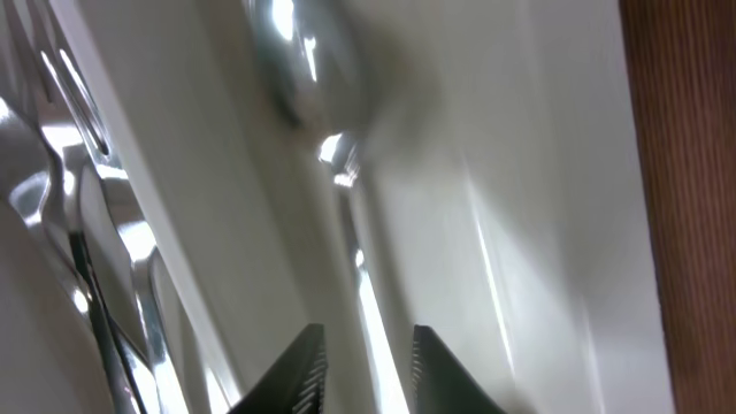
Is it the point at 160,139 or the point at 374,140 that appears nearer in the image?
the point at 160,139

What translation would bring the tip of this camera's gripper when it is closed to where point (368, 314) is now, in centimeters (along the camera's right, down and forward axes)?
(0.2, 0.9, 5.5)

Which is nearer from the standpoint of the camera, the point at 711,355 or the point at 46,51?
the point at 46,51

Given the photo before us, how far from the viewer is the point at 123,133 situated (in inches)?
3.57

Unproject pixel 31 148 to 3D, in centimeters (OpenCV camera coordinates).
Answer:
(-11.9, -2.0, 13.2)

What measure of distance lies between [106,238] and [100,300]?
0.085 feet

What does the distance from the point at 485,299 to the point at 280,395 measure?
11.1cm

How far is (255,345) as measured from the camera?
120 mm

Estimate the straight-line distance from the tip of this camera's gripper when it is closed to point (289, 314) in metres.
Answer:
0.06

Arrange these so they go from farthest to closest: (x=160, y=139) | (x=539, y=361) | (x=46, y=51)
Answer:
(x=539, y=361)
(x=46, y=51)
(x=160, y=139)

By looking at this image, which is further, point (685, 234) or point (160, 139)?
point (685, 234)

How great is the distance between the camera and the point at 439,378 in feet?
0.21

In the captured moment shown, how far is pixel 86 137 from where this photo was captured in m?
0.13

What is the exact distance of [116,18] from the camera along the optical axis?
0.10m

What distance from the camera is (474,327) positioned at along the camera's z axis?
0.504 ft

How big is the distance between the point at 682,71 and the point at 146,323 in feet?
0.74

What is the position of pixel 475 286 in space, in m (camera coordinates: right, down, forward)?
(0.045, 0.033, 0.150)

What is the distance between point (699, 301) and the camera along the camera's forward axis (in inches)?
6.06

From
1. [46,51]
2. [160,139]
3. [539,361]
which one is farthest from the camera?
[539,361]

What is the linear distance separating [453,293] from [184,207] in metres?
0.10

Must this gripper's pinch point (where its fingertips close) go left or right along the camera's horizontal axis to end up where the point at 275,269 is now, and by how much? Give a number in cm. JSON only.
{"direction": "left", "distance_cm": 3.3}

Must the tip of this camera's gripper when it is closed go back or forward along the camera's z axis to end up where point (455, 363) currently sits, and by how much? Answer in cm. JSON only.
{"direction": "back", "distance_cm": 2.4}

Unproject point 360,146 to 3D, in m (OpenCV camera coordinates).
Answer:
(-0.002, -0.021, 0.136)

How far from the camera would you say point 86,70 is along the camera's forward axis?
0.287 ft

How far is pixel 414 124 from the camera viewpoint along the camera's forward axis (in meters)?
0.14

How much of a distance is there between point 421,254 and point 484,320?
40mm

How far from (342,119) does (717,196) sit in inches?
5.88
